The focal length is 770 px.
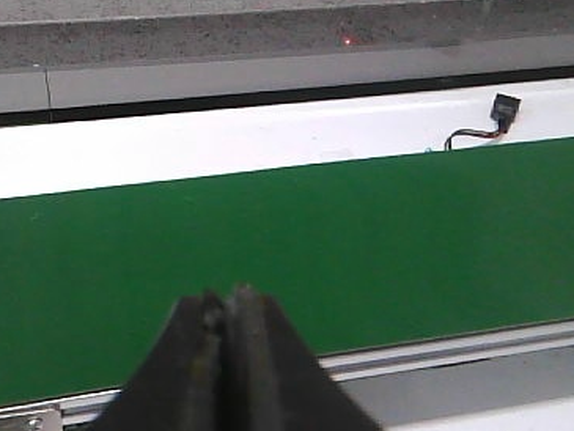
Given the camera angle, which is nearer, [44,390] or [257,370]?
[257,370]

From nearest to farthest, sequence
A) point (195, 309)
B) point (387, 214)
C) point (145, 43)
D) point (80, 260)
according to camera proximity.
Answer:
point (195, 309)
point (80, 260)
point (387, 214)
point (145, 43)

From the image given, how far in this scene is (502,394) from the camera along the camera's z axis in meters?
0.472

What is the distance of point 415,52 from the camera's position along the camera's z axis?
2.271 ft

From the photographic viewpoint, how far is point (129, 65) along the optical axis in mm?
615

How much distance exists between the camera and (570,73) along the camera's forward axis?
760 mm

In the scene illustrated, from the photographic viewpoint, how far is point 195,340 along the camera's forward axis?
10.0cm

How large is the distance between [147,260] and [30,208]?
8.3 cm

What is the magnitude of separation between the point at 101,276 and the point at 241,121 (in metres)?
0.272

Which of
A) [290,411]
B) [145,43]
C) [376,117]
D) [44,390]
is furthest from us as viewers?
[376,117]

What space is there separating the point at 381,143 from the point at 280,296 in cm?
26.6

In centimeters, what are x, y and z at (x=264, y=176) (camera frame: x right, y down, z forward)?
(-1.4, -2.5, 49.1)

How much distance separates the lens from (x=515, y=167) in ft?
1.689

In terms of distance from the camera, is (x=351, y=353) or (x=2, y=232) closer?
(x=351, y=353)

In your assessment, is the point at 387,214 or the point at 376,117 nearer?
the point at 387,214

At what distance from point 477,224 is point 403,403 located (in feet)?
0.373

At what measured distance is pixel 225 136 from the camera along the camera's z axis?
638 mm

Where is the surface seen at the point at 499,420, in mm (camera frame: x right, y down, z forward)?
(119, 115, 458)

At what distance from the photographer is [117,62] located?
0.606m

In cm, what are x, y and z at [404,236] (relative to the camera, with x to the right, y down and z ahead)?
(6.9, 1.2, 46.0)

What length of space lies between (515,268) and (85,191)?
25.4 cm

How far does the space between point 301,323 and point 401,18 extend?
1.114ft

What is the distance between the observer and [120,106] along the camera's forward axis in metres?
0.651
